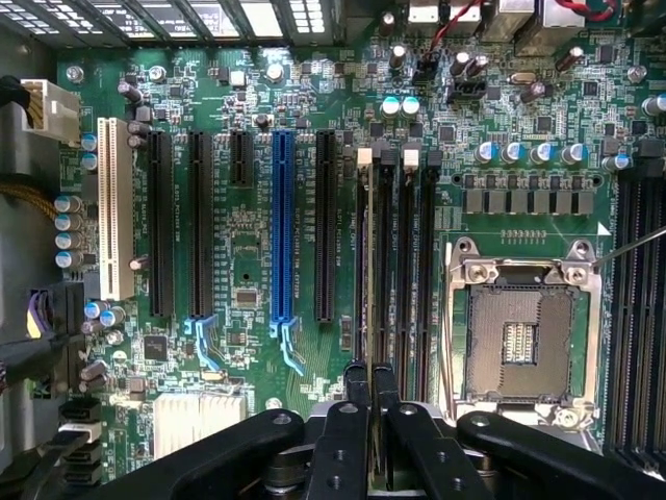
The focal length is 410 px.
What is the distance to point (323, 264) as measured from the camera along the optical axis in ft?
0.65

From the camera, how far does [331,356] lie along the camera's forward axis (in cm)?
20.4

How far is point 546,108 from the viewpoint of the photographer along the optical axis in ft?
0.63

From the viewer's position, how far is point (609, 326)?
19.7 cm

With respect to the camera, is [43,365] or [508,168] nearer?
[43,365]

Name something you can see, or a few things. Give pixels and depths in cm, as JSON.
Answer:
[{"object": "empty processor socket", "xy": [520, 338], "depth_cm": 19.8}, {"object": "ram", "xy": [372, 271], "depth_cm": 19.7}, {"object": "motherboard", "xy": [251, 261], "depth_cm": 20.3}]

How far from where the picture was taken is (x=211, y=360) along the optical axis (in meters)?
0.19

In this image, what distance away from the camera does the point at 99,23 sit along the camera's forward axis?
178 mm

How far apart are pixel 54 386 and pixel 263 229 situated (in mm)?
120

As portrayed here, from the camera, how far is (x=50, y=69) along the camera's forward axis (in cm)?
20.0

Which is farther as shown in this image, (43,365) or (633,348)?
(633,348)

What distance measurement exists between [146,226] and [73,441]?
0.360 ft

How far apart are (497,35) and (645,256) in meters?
0.12

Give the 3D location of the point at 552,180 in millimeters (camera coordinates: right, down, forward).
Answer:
(104, -35, 193)

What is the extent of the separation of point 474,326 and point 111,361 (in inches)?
7.24

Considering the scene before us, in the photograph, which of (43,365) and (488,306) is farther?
(488,306)

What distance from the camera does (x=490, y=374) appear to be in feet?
0.65

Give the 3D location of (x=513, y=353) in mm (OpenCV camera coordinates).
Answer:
(88, 48, 198)
